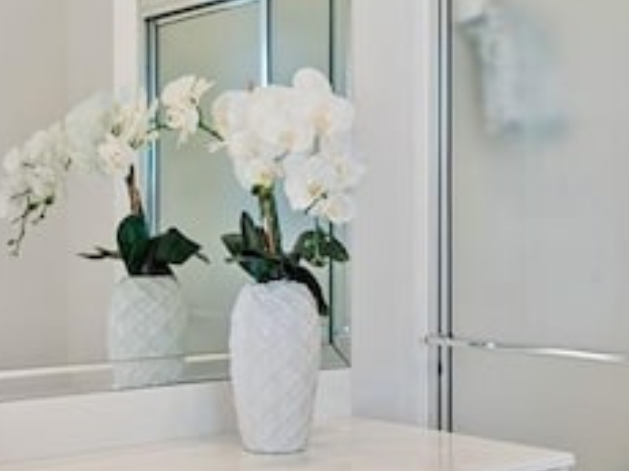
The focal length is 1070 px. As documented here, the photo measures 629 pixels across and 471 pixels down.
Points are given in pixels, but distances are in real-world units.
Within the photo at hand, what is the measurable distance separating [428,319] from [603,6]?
2.33ft

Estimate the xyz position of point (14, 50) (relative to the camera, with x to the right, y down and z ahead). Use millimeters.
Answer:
(-476, -293, 1695)

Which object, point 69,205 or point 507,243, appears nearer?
point 69,205

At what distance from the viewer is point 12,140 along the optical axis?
169cm

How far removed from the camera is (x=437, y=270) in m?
2.25

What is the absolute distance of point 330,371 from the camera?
208 centimetres

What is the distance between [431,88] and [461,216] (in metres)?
0.28

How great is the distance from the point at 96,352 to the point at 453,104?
0.92m

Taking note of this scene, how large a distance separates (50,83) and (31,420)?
0.54 m

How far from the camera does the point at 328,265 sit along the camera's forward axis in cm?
212

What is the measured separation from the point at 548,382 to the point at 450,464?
558 mm

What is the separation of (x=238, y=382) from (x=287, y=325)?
0.40 ft

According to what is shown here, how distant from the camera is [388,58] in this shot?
2.19m

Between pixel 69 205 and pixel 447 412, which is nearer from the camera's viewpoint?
pixel 69 205

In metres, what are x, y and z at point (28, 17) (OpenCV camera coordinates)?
(-0.46, -0.35, 1.72)

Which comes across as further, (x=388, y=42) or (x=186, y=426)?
(x=388, y=42)

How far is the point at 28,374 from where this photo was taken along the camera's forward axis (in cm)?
169

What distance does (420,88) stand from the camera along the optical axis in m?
2.24

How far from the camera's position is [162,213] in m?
1.89

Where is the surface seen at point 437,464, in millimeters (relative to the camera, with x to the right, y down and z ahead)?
(185, 347, 1622)

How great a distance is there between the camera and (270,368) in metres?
1.69
